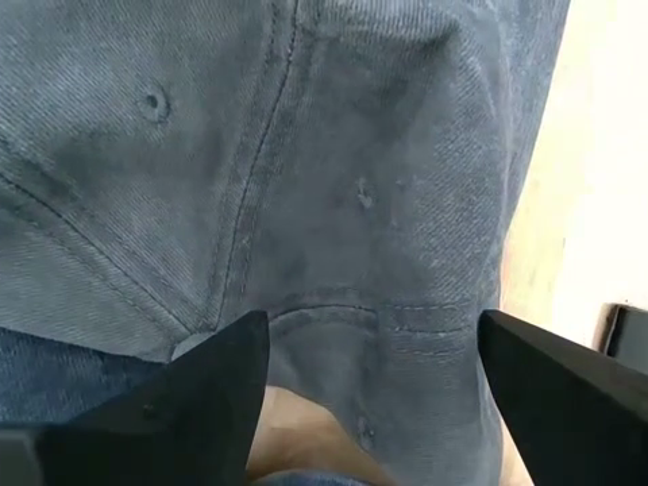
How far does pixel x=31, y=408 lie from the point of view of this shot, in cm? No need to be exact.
10 centimeters
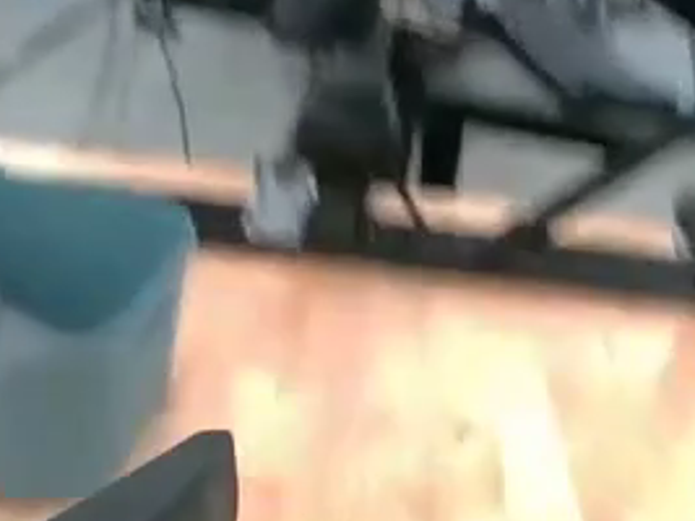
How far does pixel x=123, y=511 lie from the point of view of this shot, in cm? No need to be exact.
8 centimeters
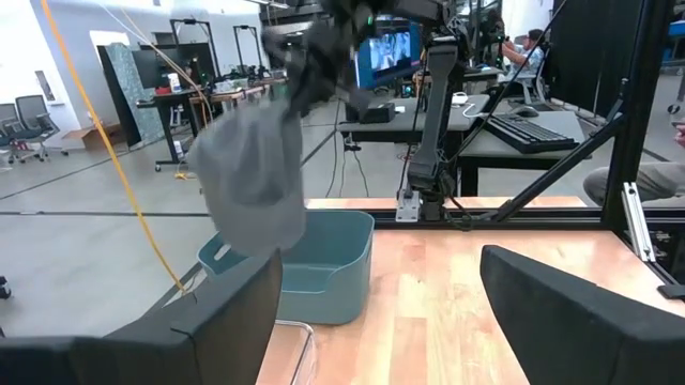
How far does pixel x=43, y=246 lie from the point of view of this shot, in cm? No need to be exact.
289 centimeters
